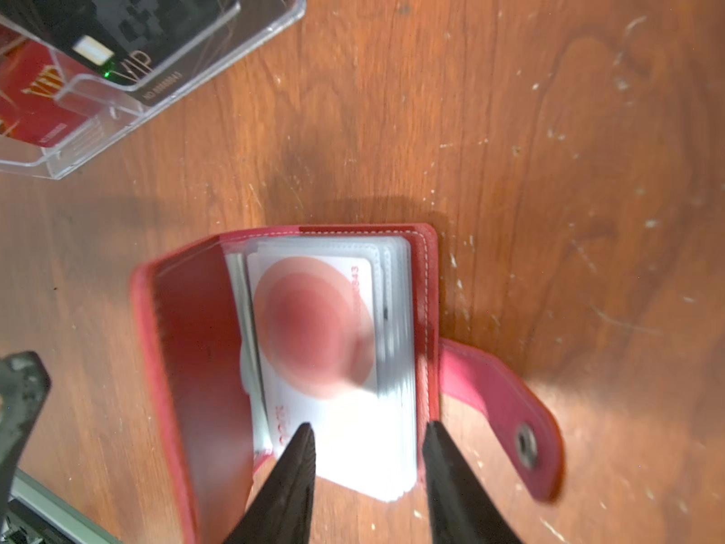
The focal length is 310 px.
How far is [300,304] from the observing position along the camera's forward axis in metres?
0.12

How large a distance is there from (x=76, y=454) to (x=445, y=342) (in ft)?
1.17

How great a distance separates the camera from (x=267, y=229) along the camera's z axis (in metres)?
0.13

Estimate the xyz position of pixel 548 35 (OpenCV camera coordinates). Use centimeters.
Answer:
(5.3, -6.4, 8.5)

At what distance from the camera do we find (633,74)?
79mm

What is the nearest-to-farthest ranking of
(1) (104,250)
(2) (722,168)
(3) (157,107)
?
(2) (722,168), (3) (157,107), (1) (104,250)

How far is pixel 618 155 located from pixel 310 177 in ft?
0.34

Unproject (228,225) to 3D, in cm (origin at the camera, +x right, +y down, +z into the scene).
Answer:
(-6.5, -2.1, 15.0)

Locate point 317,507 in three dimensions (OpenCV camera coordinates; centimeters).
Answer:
(-2.4, 11.9, 16.8)

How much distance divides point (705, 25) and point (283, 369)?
0.16 metres

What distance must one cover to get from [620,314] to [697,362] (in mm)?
23

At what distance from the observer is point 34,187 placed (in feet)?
0.70

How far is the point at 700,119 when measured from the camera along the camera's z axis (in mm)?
76

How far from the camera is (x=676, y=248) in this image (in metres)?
0.08

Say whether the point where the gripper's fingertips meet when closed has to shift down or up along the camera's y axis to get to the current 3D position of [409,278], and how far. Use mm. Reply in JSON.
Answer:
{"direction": "up", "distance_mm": 46}

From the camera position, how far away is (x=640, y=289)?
89 millimetres

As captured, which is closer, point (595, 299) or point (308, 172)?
point (595, 299)

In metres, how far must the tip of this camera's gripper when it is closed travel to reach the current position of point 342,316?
0.04

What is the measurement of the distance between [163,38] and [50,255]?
19.7 cm

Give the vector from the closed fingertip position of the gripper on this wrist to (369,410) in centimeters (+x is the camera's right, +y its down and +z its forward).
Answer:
(0.1, -0.1, 1.8)

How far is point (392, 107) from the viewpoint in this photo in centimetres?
10.7

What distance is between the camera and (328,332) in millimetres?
113

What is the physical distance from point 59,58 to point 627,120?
20.2 centimetres

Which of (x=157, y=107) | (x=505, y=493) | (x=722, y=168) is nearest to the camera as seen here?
(x=722, y=168)

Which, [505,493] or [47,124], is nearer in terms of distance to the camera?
[505,493]

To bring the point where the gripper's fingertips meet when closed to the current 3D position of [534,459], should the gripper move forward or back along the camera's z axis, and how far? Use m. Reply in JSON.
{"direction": "back", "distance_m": 0.018}

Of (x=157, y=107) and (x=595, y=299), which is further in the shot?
(x=157, y=107)
